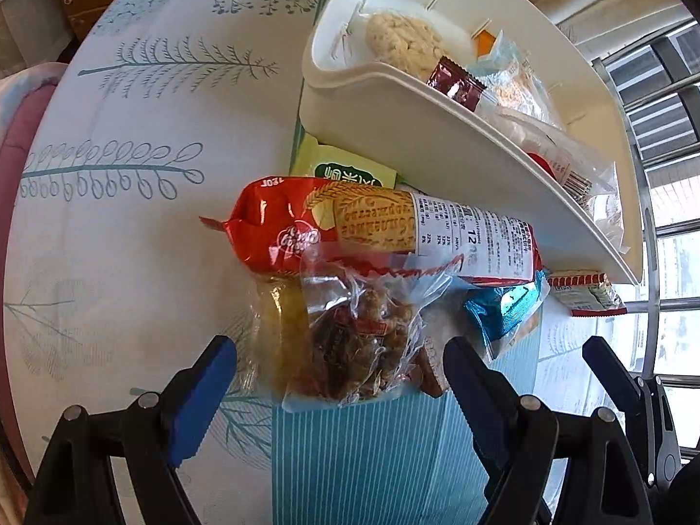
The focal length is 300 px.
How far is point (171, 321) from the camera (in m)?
0.144
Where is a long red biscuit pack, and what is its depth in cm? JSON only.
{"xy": [280, 215], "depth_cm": 10.6}
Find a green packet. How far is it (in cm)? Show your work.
Location: (315, 160)
Opposite edges: (297, 154), (383, 165)
Apparent size = sqrt((383 - 297)^2 + (165 - 154)^2) = 87 px
Actual size: about 5.0 cm
Depth = focal length * actual size / apparent size = 300 * 5.0 / 87 = 17.2 cm
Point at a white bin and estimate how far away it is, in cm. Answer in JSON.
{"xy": [377, 112], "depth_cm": 12.2}
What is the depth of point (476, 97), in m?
0.165
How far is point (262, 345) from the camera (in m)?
0.141
